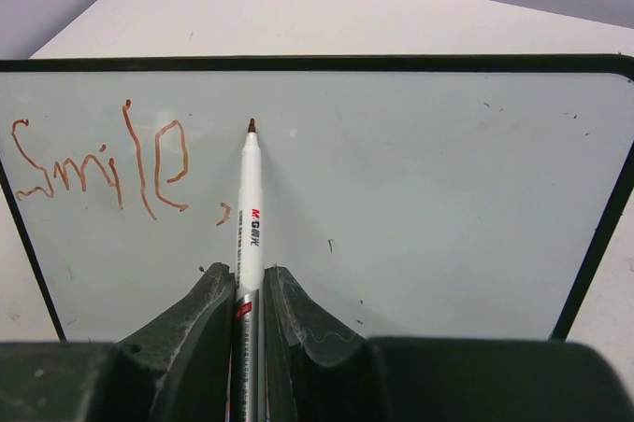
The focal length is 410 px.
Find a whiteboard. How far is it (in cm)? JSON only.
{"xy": [442, 159], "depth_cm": 16.5}
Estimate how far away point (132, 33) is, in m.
0.54
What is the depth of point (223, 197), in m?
0.20
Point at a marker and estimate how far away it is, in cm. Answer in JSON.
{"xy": [247, 387], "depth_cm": 11.2}
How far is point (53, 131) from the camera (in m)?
0.21
